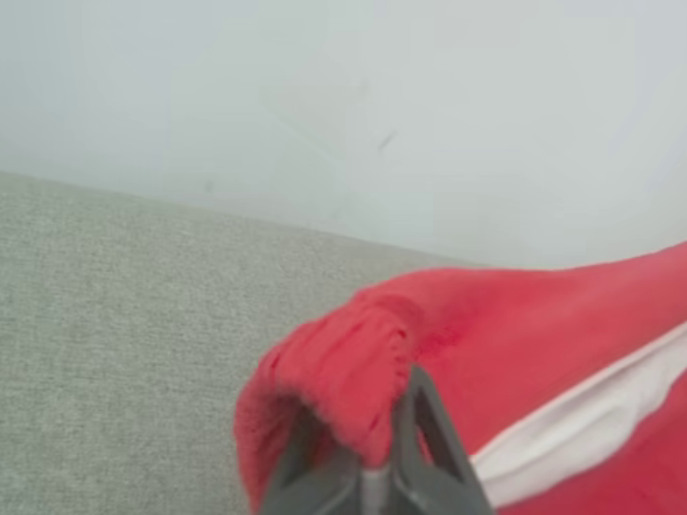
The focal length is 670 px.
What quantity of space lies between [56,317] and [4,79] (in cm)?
28.6

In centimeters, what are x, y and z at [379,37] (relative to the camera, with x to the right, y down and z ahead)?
(2.5, -15.1, 48.7)

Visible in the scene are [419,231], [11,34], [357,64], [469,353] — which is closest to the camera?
[469,353]

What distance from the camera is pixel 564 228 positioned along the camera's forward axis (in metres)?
0.620

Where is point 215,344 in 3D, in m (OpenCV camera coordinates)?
(-0.044, 0.030, 0.229)

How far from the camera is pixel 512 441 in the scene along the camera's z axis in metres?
0.122

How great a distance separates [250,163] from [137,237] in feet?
0.770

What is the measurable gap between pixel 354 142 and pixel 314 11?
9.8 cm

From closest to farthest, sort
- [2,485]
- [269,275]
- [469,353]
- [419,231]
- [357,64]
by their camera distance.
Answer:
[469,353]
[2,485]
[269,275]
[357,64]
[419,231]

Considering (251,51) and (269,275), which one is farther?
(251,51)

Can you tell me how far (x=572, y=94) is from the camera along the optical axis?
21.61 inches

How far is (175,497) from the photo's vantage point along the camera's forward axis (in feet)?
0.554

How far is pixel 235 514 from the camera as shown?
6.71 inches

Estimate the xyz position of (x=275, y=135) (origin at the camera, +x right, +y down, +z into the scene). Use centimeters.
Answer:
(-5.0, -8.8, 50.4)

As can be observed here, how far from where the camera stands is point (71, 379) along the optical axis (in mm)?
193

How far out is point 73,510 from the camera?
0.156m

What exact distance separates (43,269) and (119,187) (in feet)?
0.886

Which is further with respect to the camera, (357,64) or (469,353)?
(357,64)

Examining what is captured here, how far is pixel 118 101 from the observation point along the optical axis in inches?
18.28

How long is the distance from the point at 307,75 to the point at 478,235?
0.696 ft

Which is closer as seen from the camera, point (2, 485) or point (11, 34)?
point (2, 485)

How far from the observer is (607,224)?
632 mm

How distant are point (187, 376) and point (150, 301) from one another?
0.042 meters
